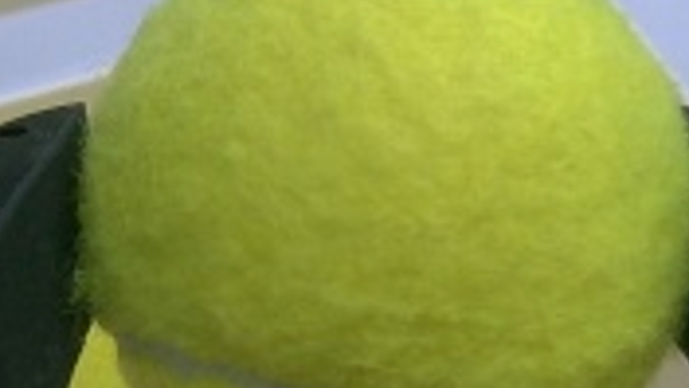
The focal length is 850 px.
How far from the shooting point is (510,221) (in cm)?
8.3

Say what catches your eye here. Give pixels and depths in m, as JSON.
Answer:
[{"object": "tennis ball", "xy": [389, 213], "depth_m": 0.082}]

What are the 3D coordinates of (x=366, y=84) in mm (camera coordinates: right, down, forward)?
(2, -11, 84)

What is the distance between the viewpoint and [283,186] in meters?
0.084

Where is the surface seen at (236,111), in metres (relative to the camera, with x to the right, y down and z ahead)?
(-0.011, -0.008, 0.087)

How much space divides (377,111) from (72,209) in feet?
0.131

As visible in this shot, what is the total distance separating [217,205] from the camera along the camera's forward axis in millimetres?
86

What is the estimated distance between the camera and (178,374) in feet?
0.297

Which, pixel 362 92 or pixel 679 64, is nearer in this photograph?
pixel 362 92

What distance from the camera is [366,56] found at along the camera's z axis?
8.5cm

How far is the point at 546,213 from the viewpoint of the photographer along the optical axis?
8.4 centimetres

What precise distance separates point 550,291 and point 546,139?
0.015 metres

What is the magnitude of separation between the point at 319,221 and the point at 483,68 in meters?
0.022

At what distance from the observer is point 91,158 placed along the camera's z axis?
0.099 m

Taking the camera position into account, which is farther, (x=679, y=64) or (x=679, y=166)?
(x=679, y=64)

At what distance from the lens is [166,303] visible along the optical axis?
8.9cm

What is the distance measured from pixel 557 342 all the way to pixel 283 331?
27 millimetres
